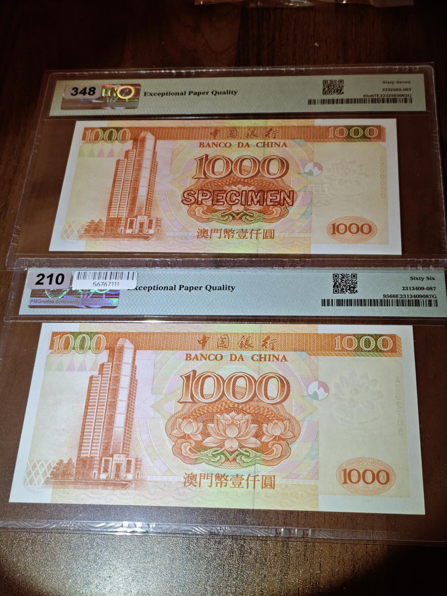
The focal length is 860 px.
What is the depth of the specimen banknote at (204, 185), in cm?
41.7
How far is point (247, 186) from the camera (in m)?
0.416
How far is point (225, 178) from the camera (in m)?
0.416
